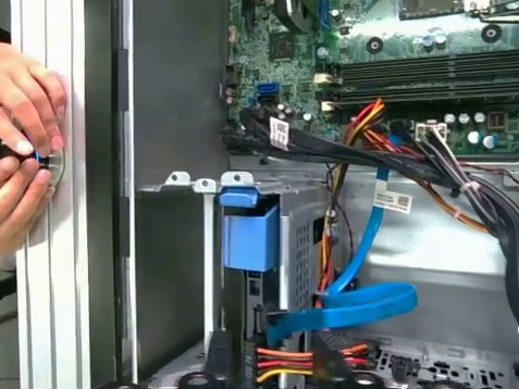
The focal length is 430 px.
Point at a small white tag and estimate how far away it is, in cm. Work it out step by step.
Position in the image: (386, 200)
Opposite edges: (374, 192), (411, 201)
Span in pixels = √((411 − 374)² + (201 − 192)²) = 38 px
Actual span ≈ 2.3 cm
Distance from the camera = focal length × actual span / span in pixels = 430 × 2.3 / 38 = 26.0 cm
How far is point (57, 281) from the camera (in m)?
0.487
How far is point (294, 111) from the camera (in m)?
0.338
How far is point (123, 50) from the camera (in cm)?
22.2
